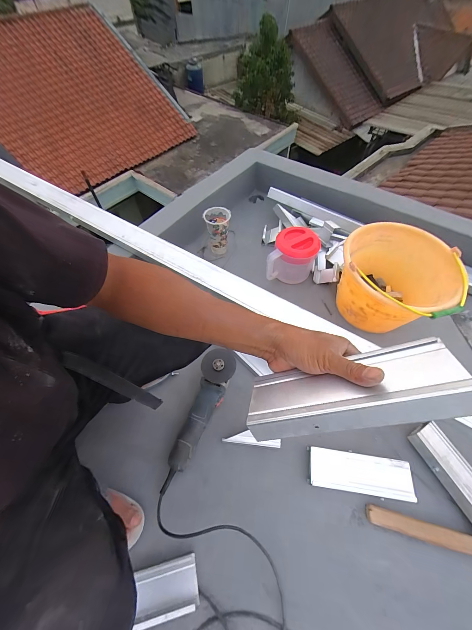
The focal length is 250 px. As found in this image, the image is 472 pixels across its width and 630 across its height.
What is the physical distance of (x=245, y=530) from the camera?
0.508m

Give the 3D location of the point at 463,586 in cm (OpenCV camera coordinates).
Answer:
(44.6, 53.1, 48.6)

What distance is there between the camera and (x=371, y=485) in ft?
1.829

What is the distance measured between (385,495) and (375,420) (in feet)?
1.523

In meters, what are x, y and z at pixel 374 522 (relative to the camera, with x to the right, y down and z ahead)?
(0.296, 0.444, 0.533)

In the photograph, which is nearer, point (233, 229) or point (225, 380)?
point (225, 380)

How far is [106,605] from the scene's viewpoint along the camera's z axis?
212 mm

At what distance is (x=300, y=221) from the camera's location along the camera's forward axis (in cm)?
99.9

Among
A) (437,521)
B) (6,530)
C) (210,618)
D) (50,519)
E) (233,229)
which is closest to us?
(6,530)

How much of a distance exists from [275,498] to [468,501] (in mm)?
406

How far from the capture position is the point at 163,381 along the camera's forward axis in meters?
0.712

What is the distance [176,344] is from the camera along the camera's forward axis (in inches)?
16.74

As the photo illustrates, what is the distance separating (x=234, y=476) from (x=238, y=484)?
0.019m

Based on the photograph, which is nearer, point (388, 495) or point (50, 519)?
point (50, 519)

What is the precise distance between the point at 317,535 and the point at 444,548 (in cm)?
25.9

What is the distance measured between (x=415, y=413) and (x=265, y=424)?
0.144m

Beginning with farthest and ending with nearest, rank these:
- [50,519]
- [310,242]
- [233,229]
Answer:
1. [233,229]
2. [310,242]
3. [50,519]

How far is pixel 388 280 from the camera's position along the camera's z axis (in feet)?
2.765

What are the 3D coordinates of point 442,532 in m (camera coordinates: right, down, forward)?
(0.428, 0.450, 0.515)

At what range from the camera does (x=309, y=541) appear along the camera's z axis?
519 mm

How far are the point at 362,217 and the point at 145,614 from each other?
54.54 inches

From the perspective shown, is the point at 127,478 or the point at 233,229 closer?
the point at 127,478

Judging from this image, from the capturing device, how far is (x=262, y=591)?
0.485 m
